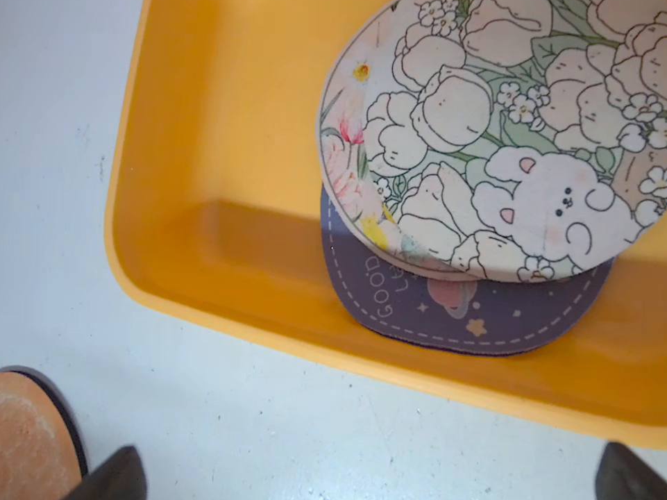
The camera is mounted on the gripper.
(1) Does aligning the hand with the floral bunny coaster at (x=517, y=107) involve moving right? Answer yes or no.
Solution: yes
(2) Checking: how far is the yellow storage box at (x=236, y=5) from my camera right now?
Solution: roughly 14.2 inches
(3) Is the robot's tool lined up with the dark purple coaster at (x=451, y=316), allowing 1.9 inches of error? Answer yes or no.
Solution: no
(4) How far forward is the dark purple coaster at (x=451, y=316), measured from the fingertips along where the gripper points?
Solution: roughly 5.5 inches
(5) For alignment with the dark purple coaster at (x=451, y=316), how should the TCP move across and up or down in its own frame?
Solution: right by 1.4 inches, then down by 3.0 inches
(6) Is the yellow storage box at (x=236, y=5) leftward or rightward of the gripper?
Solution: left
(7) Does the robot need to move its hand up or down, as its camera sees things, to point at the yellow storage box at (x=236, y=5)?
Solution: up
